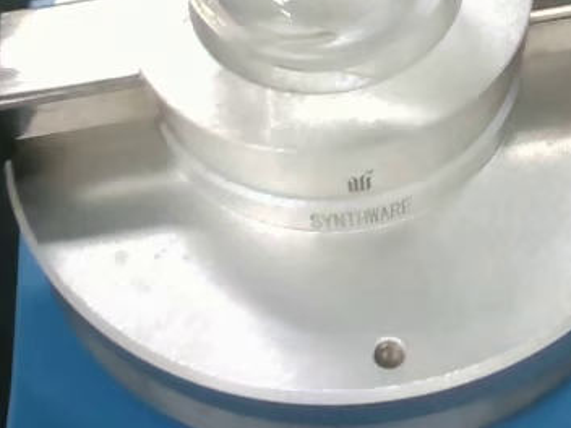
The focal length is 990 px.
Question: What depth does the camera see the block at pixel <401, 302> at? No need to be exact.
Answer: The block at pixel <401, 302> has a depth from the camera of 19 centimetres.

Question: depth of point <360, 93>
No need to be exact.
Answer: Looking through the camera, point <360, 93> is about 18 centimetres away.

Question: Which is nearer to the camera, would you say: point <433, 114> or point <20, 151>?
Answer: Between point <433, 114> and point <20, 151>, the one that comes first in depth is point <433, 114>.

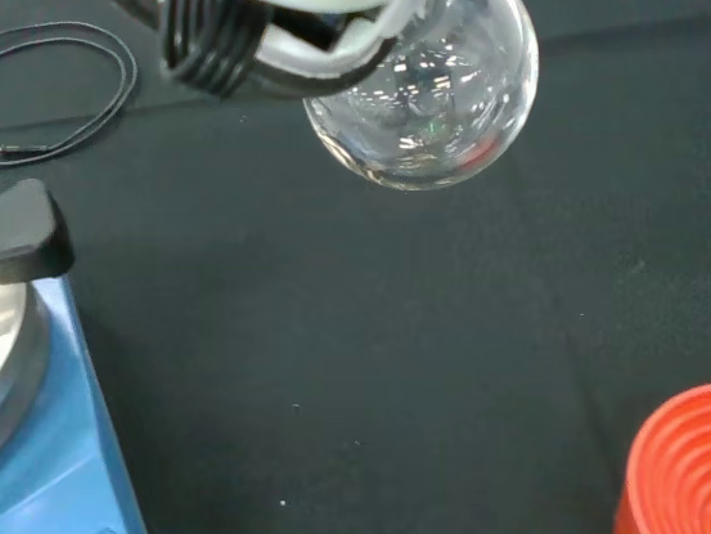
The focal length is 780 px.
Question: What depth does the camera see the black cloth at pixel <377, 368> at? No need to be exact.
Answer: The black cloth at pixel <377, 368> has a depth from the camera of 38 centimetres.

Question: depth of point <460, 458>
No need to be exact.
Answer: Looking through the camera, point <460, 458> is about 35 centimetres away.

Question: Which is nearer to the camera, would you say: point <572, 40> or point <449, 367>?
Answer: Between point <572, 40> and point <449, 367>, the one that comes first in depth is point <449, 367>.

